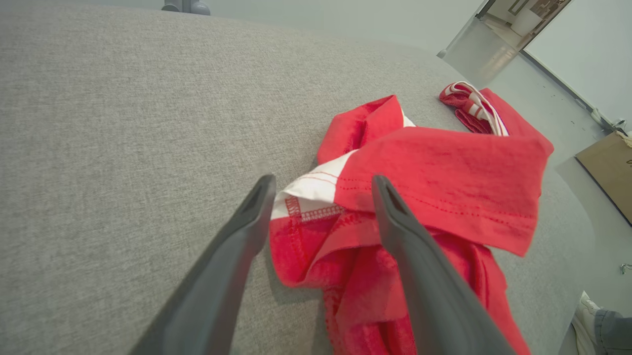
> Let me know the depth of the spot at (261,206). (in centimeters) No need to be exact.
~9 centimeters.
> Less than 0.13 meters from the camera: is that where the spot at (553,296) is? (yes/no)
No.
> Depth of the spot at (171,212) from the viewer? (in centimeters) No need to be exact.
~13 centimeters.
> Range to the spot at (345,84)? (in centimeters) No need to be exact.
~27 centimeters.
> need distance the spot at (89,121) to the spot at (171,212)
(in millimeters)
~79 millimeters.
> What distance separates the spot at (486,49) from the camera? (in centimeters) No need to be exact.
~266 centimeters.
